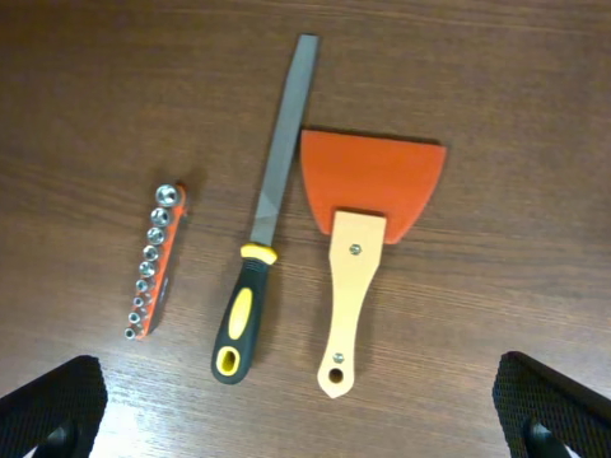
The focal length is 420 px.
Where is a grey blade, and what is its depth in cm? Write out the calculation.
Position in the image: (299, 75)
Edges: (260, 243), (309, 35)
Size in pixels = √((309 - 260)² + (243 - 35)²) = 214 px
Actual size ≈ 15.1 cm
Depth = focal length · actual size / size in pixels = 420 · 15.1 / 214 = 29.6 cm
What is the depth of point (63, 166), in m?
0.33
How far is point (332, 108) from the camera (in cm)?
29.2
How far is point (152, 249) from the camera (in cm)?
30.1
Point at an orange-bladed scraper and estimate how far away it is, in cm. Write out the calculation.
Position in the image: (371, 176)
Edges: (344, 393), (374, 138)
Size in pixels = √((374 - 344)² + (393 - 138)²) = 257 px
Actual size ≈ 17.7 cm
Depth = focal length · actual size / size in pixels = 420 · 17.7 / 257 = 28.9 cm
